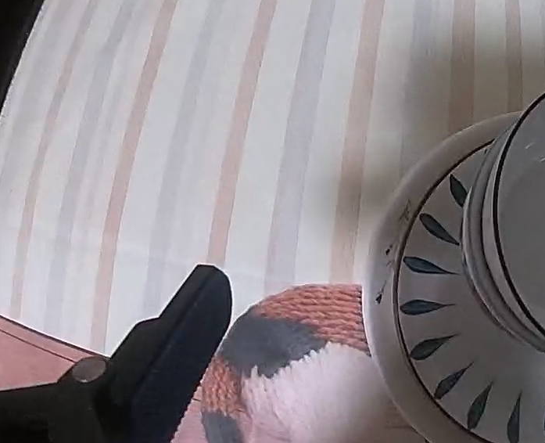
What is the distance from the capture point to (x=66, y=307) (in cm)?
34.0

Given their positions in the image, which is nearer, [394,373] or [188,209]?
[394,373]

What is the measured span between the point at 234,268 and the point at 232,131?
92mm

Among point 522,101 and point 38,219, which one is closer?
point 522,101

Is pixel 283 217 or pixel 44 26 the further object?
pixel 44 26

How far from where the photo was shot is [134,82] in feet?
1.167

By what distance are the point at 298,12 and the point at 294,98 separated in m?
0.070

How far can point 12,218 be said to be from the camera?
14.40 inches

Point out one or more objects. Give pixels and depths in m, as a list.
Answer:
- table (320, 43): 0.323 m
- cat-shaped knitted mat (289, 355): 0.291 m

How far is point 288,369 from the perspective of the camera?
0.951 feet

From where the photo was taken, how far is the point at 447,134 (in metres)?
0.291

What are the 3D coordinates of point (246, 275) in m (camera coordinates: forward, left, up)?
(0.309, 0.017, -0.035)

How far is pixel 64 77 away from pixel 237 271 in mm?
226

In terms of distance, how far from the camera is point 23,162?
373 mm

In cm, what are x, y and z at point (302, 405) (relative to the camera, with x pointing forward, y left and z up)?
(28.7, -1.3, -11.4)

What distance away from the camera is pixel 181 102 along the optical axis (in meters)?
0.342

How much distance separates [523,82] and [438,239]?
0.447ft

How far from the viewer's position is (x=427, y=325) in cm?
24.2
